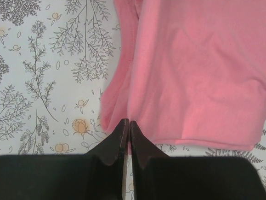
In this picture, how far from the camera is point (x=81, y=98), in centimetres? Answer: 23.1 cm.
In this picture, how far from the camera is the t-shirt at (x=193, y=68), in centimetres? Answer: 21.6 cm.
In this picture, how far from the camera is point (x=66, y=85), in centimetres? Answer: 22.9 cm.
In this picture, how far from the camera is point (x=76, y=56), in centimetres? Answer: 23.1 cm.
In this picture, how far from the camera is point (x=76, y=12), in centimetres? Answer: 23.2 cm.
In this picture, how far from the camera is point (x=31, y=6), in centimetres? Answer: 22.8 cm.
